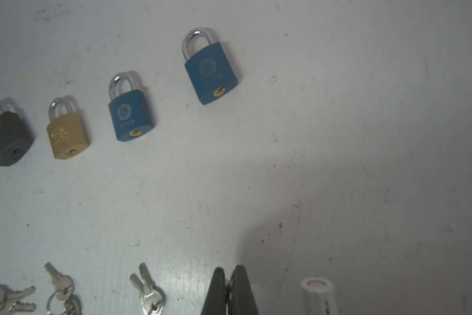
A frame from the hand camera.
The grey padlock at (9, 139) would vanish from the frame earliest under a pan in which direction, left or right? right
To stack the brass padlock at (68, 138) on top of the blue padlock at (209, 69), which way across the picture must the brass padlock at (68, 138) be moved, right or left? right
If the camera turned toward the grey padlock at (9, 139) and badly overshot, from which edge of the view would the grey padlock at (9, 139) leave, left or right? right
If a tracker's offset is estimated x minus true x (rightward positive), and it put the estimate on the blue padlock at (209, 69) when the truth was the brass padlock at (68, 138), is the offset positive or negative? positive
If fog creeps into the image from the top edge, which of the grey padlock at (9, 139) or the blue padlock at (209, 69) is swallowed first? the blue padlock
